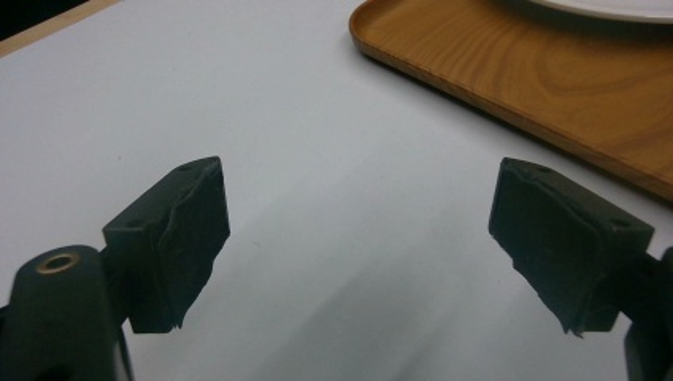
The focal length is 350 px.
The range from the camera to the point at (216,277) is 140 millimeters.
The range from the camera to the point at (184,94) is 222 millimeters.
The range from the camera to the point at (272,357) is 119 millimeters.
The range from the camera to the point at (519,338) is 112 millimeters.
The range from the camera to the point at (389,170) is 161 millimeters.
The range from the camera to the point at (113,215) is 167 millimeters.
